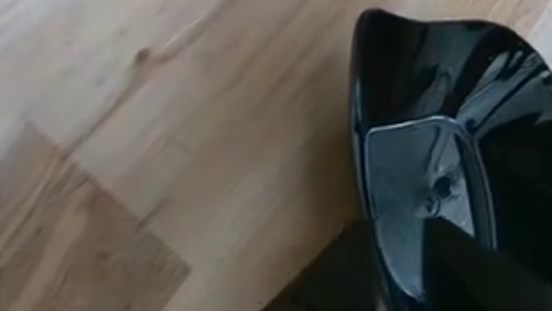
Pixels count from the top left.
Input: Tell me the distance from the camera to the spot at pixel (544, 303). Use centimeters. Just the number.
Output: 6.7
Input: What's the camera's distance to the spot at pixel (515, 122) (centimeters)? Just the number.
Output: 14.6
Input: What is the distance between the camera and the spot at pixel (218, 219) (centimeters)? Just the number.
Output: 12.0
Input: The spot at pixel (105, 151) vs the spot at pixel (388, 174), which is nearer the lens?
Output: spot at pixel (105, 151)
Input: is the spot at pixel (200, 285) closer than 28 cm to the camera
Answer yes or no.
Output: yes
